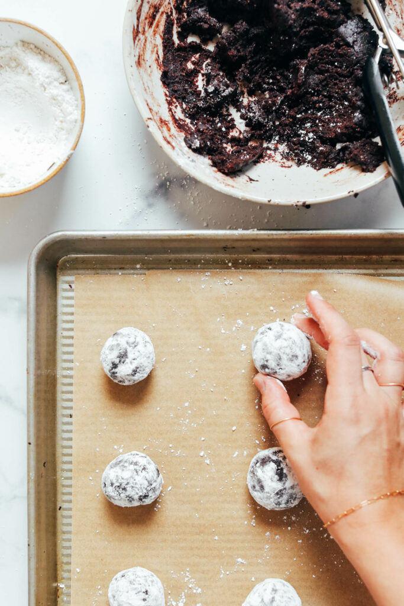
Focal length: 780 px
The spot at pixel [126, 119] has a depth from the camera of 0.51 m.
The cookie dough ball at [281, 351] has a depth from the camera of 0.47 m.
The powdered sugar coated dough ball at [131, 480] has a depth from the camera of 0.47 m.
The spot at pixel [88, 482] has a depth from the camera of 0.50 m.
